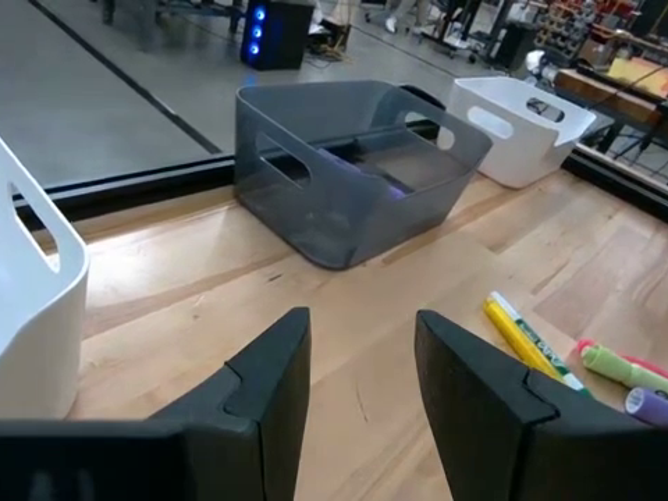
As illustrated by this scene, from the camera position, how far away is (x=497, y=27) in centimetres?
382.5

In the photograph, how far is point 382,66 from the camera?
3818 mm

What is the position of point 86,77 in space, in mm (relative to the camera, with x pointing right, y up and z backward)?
(-1448, 1015, -2615)

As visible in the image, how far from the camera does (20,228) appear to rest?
0.21 m

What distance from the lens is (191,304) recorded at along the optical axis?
267mm

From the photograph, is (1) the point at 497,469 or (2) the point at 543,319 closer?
(1) the point at 497,469

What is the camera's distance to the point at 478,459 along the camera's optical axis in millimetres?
73

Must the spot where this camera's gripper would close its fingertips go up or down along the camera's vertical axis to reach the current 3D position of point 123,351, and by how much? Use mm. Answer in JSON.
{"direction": "down", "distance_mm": 32}

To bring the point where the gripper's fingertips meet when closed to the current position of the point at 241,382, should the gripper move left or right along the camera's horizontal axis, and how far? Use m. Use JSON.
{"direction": "left", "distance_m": 0.023}

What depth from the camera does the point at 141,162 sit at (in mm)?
2026

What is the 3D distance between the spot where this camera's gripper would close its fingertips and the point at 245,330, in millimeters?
166

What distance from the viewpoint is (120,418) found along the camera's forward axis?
0.20 m

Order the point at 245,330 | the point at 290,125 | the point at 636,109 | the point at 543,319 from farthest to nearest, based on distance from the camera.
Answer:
the point at 636,109 → the point at 290,125 → the point at 543,319 → the point at 245,330

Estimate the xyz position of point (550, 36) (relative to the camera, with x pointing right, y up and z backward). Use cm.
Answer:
(165.8, 163.7, -345.2)

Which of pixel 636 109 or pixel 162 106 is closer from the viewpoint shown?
pixel 636 109

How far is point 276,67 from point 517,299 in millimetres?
3509

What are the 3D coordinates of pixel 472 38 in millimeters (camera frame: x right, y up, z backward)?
(1312, 2010, -4273)

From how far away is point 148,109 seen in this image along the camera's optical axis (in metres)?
2.48

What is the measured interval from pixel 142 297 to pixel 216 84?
10.207ft

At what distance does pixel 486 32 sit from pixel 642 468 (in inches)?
188.63

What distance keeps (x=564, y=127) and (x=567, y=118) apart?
21 mm

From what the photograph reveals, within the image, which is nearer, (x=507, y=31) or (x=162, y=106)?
(x=162, y=106)

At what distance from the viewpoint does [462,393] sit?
79 millimetres

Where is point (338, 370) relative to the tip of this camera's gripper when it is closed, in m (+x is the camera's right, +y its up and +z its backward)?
(-0.006, -0.049, -0.146)

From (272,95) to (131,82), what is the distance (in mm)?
2779

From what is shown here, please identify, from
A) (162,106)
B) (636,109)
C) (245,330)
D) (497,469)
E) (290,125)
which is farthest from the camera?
(162,106)

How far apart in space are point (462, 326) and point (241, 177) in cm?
20.0
